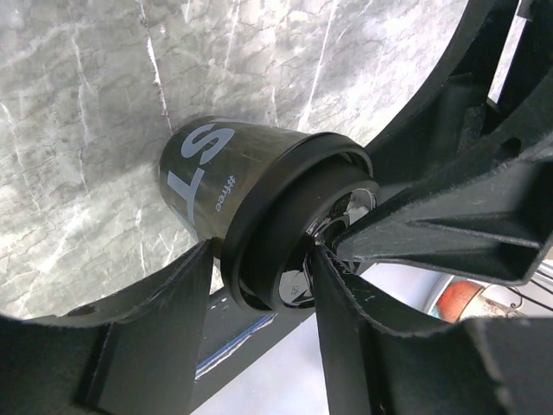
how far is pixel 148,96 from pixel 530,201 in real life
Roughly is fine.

0.18m.

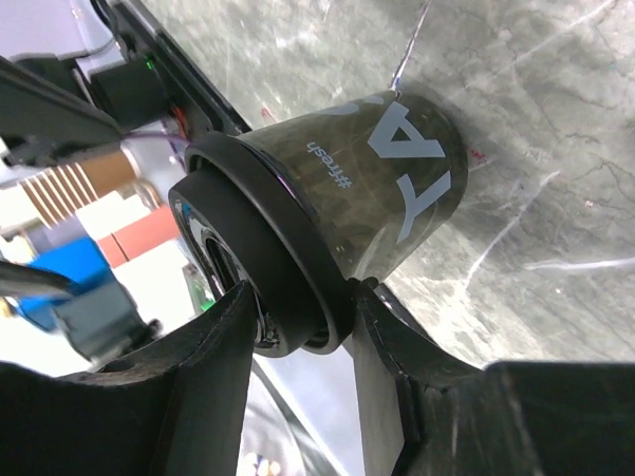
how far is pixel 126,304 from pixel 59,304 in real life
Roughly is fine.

0.34m.

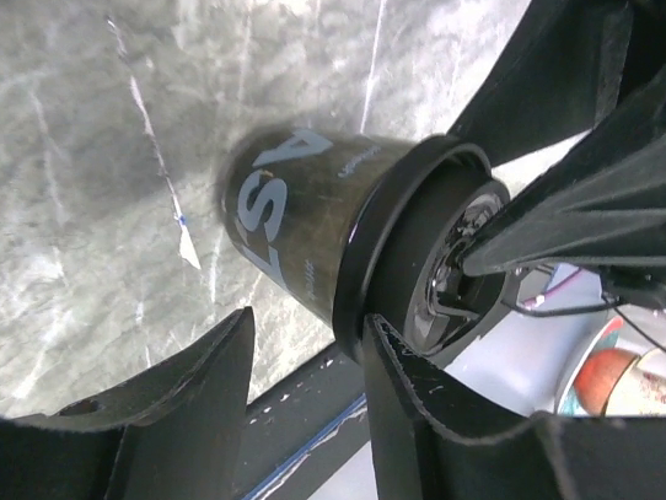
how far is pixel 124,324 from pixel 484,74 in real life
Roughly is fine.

0.27m.

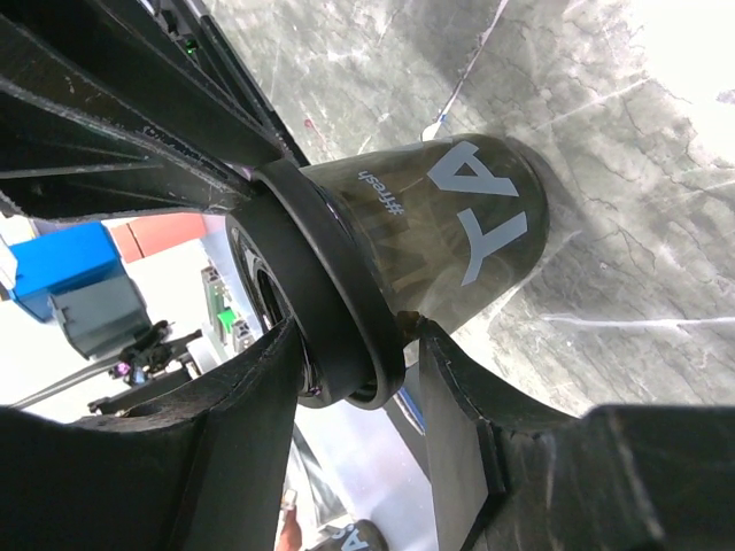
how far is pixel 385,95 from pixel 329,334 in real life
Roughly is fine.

0.15m.

